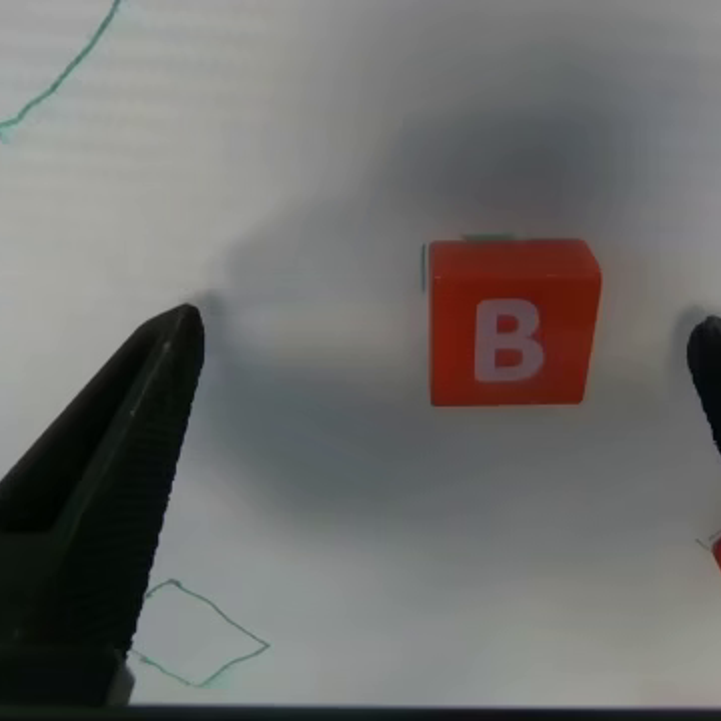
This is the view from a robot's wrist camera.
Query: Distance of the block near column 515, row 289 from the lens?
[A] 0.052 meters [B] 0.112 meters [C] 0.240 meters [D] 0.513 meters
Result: B
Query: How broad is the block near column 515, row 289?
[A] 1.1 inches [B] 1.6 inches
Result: A
